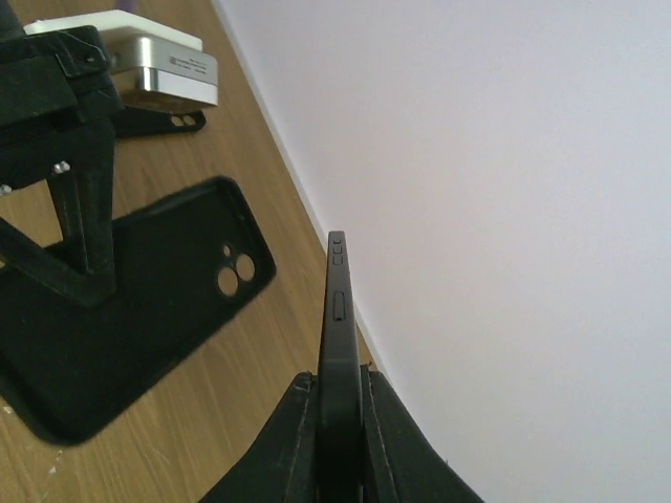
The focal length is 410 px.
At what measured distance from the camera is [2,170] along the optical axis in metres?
0.136

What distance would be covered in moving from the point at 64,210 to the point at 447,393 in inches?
19.50

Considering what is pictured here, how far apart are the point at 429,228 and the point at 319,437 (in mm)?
462

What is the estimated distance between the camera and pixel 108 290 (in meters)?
0.185

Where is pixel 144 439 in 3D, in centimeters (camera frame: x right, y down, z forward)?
(-15.5, 15.0, 32.7)

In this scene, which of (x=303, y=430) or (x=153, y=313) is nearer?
(x=303, y=430)

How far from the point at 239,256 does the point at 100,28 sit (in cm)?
13.5

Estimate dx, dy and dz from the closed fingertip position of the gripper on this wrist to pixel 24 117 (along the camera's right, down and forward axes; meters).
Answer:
(-0.099, -0.075, 0.032)

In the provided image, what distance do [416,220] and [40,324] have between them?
41.9cm

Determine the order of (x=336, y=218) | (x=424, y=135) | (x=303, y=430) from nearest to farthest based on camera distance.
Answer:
(x=303, y=430) < (x=424, y=135) < (x=336, y=218)

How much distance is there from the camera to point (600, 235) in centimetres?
40.0

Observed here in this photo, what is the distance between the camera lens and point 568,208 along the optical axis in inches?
16.23

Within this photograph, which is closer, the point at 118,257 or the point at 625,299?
the point at 118,257

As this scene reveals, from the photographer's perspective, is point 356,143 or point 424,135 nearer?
point 424,135

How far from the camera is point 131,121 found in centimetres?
42.7

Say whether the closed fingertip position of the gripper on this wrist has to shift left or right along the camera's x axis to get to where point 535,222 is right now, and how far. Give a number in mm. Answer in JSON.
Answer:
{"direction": "right", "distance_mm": 210}

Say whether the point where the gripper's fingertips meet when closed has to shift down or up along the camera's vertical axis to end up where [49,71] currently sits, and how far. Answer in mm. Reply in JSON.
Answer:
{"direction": "up", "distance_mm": 89}

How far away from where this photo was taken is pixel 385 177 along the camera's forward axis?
53.1cm

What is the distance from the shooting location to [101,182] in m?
0.166

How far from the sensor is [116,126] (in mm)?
413

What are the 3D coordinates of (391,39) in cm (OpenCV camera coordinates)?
(6.5, -25.6, 48.7)

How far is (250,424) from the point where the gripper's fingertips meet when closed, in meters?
0.342

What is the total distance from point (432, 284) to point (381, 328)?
108 millimetres

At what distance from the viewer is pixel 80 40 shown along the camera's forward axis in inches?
5.11

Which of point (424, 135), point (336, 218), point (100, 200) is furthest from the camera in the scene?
point (336, 218)

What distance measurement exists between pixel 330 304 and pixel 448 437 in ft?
1.734

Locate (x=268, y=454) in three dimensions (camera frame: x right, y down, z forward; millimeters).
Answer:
(-10, 30, 60)
